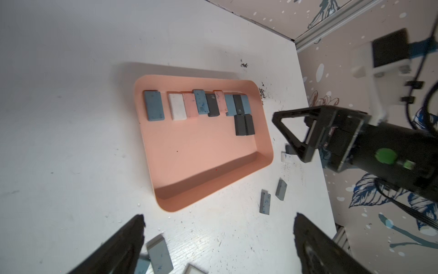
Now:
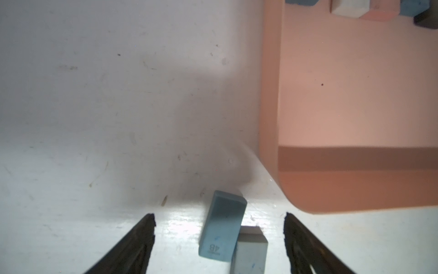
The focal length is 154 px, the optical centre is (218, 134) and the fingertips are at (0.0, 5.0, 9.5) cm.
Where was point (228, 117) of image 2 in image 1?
[132, 182]
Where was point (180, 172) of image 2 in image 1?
[108, 224]
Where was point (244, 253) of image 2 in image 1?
[154, 252]
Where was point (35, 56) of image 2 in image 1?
out of view
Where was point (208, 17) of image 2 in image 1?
[109, 136]
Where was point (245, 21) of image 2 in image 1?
[131, 133]
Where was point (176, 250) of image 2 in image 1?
out of view
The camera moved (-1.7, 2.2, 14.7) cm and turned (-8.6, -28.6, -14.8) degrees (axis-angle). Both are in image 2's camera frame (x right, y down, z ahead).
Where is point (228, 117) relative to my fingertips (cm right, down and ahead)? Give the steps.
Match in image 1: (132, 182)
Lens distortion: small, but non-square pixels can throw off triangulation
Estimated depth ≈ 11.6 cm
Right of the camera = (x − centre x) × depth ÷ focal length = (228 − 218) × 11.6 ÷ 154 = 0.8 cm
Down from the camera = (y − centre y) × depth ÷ focal length = (117 − 134) × 11.6 ÷ 154 = -1.3 cm
Offset = (right, down, depth) − fingertips = (0.8, -1.3, 11.6) − (0.0, 5.0, 9.5) = (0.8, -6.3, 2.1) cm
Is that point where the fingertips would close? no
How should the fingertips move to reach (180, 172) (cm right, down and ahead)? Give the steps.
Match in image 1: (108, 224)
Lens distortion: small, but non-square pixels can throw off triangulation
Estimated depth ≈ 11.5 cm
Right of the camera = (x − centre x) × depth ÷ focal length = (180 − 218) × 11.5 ÷ 154 = -2.8 cm
Down from the camera = (y − centre y) × depth ÷ focal length = (172 − 134) × 11.5 ÷ 154 = 2.8 cm
Offset = (right, down, depth) − fingertips = (-2.8, 2.8, 11.5) − (0.0, 5.0, 9.5) = (-2.8, -2.2, 2.0) cm
Is that point where the fingertips would close? no
